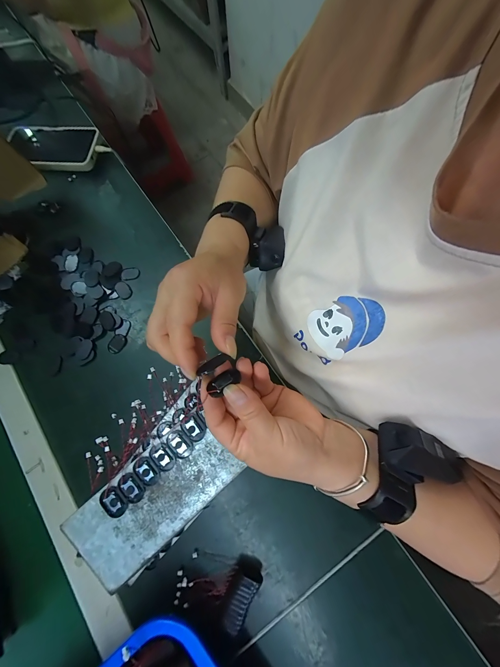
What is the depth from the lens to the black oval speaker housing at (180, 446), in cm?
24.3
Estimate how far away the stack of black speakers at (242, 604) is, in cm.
26.3
